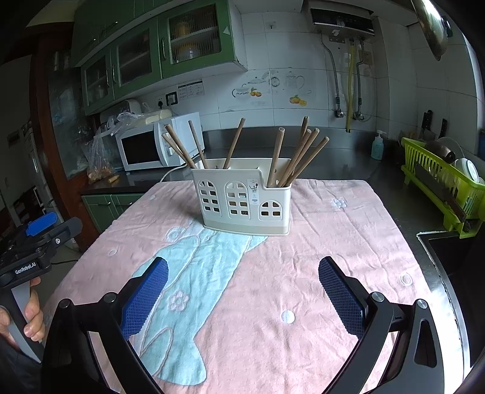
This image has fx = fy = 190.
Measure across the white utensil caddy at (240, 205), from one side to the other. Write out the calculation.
Actual size ≈ 15.7 cm
Edges: (240, 158), (241, 233)
Apparent size = √((241 − 240)² + (233 − 158)²) = 75 px
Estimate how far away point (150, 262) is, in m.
0.338
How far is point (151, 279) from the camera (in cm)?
8.7
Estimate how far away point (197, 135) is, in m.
1.000
